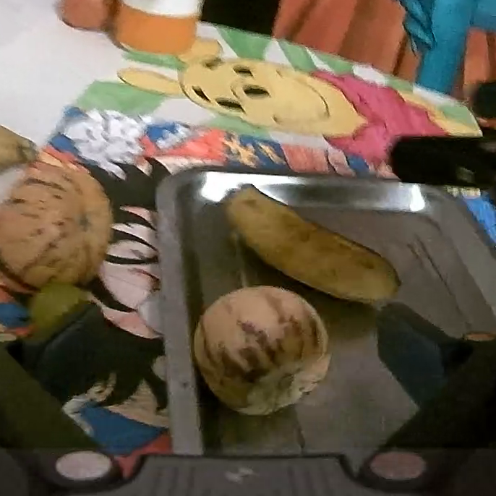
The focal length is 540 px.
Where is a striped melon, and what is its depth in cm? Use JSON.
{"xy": [262, 352], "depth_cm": 17.6}
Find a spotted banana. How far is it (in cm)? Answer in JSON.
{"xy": [309, 251], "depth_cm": 25.5}
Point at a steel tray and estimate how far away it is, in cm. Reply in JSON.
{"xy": [182, 258], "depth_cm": 25.9}
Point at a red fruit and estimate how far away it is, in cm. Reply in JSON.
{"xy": [90, 3], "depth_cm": 50.6}
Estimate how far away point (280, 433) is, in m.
0.194
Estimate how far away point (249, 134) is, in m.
0.384
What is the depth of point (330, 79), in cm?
53.9
